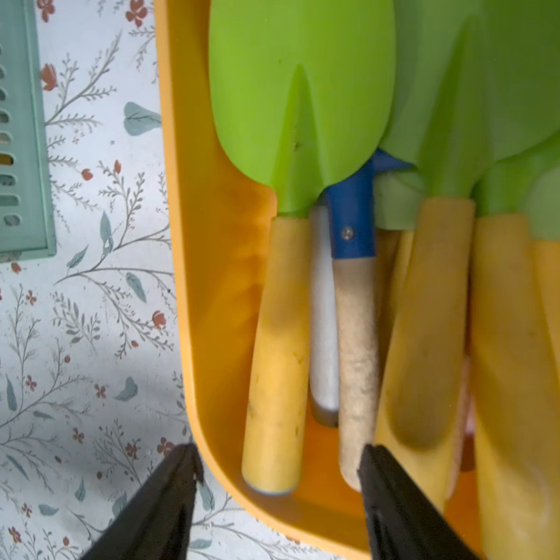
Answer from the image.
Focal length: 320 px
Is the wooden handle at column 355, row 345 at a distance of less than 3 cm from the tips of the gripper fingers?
Nope.
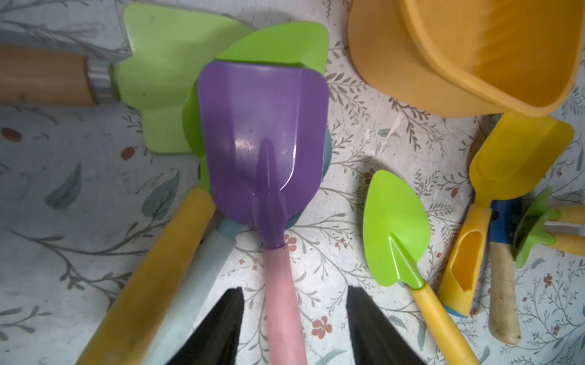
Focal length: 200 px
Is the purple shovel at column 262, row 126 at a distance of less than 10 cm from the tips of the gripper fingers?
Yep.
